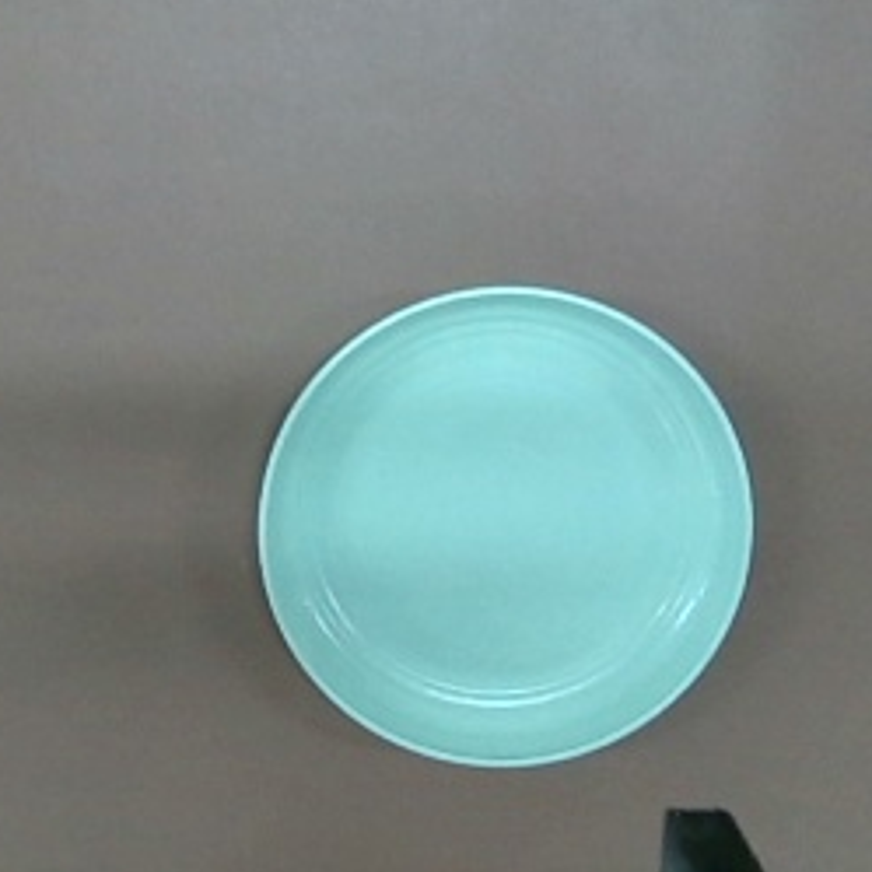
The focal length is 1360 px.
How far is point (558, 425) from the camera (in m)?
0.556
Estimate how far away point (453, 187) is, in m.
0.550
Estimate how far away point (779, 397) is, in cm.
55.9
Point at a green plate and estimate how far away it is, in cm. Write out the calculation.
Location: (506, 488)
Edge pixels: (260, 527), (751, 527)
Size in pixels = 751 − 260 = 491 px
Real size ≈ 19.6 cm
Distance from the camera = focal length × real size ÷ size in pixels = 1360 × 19.6 ÷ 491 = 54.3 cm
